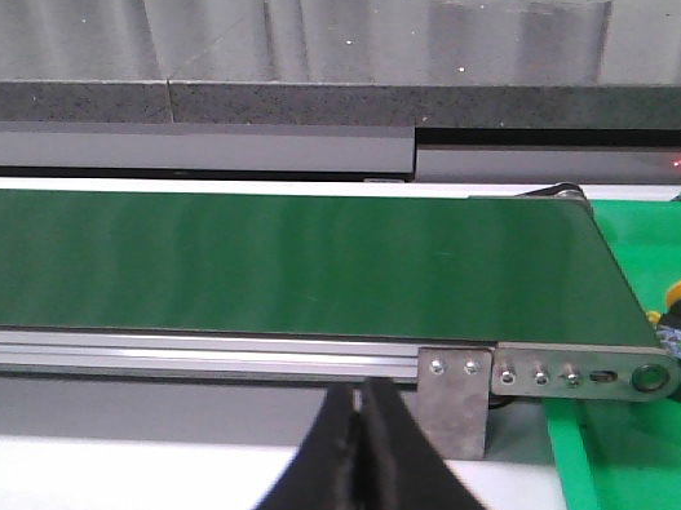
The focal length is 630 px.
The extra depth of the spot at (122, 447) over the spot at (346, 501) is 0.263 meters.
The spot at (80, 364) sits 0.317 meters from the camera.
Of the spot at (376, 417) and the spot at (670, 159), the camera is closer to the spot at (376, 417).
The spot at (461, 332) sits 0.292 meters from the camera.
distance from the spot at (461, 332) to the spot at (670, 159) is roughly 0.401 meters
In camera coordinates, the spot at (339, 91) has a depth of 0.565 meters.
